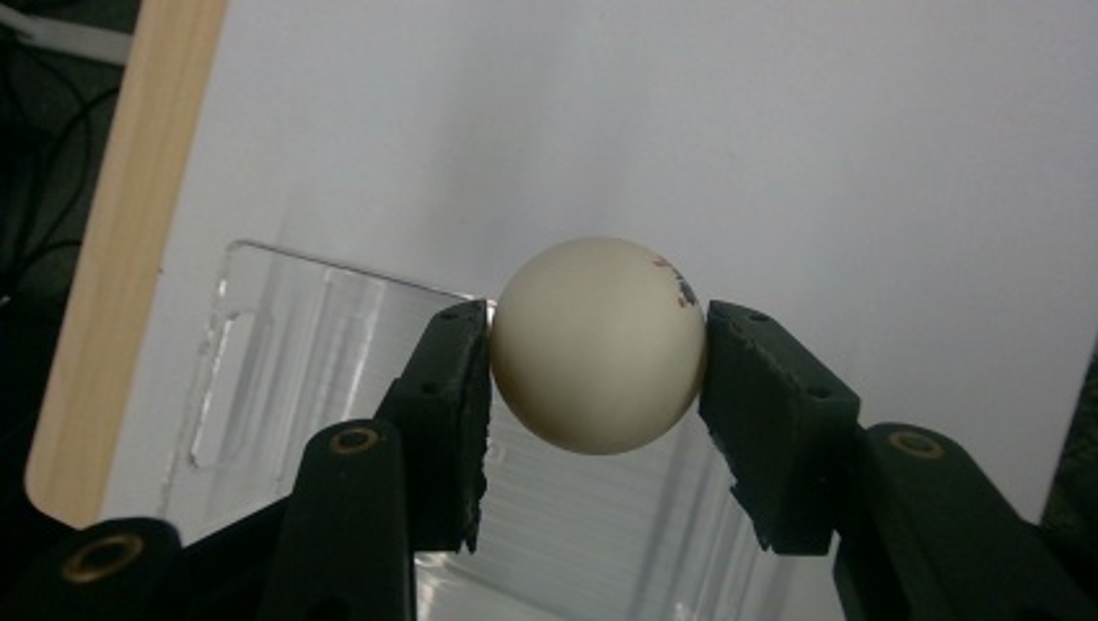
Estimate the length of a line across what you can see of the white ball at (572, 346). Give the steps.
True size ~ 3.3 cm
Endpoints: (493, 346), (703, 346)
Size in the image = 703 - 493 = 210 px
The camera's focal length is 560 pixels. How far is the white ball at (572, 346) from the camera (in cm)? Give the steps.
Distance = focal length * true size / size in the image = 560 * 3.3 / 210 = 8.8 cm
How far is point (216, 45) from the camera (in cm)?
37.9
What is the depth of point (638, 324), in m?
0.081
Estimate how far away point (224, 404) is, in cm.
36.2
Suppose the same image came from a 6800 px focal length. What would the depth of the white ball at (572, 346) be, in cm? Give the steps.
Distance = focal length * true size / size in the image = 6800 * 3.3 / 210 = 106.9 cm
